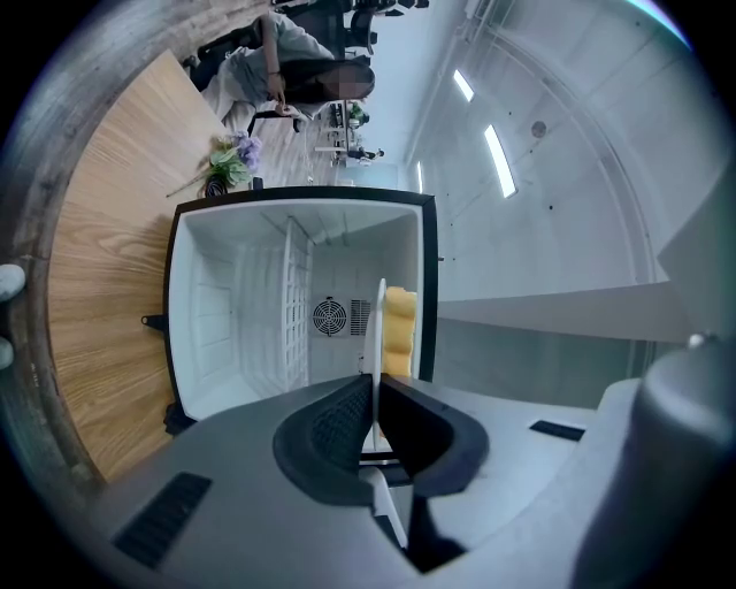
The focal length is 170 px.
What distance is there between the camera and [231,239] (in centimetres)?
31.0

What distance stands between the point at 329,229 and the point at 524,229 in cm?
307.3

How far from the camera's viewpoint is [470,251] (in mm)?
3411

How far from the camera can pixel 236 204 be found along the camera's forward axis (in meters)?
0.205

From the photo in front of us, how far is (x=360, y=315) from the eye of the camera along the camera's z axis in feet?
1.361

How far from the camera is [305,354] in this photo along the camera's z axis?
359 millimetres

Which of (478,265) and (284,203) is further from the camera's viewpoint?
(478,265)

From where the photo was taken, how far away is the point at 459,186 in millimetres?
3563

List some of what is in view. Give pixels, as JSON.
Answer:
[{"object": "thin white plate", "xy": [380, 327]}]

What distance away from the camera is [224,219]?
22.7 cm

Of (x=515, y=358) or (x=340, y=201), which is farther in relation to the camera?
(x=515, y=358)

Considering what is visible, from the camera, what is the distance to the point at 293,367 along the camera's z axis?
0.282 m

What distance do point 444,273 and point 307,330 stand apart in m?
4.736

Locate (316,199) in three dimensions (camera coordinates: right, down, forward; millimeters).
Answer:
(-72, -125, 215)

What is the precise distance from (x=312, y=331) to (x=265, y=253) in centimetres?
22.7

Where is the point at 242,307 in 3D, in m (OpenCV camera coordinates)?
(-0.319, 0.041, 0.376)

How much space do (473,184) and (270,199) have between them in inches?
170.67

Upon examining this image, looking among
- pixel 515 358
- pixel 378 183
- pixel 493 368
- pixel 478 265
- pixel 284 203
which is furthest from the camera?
pixel 378 183
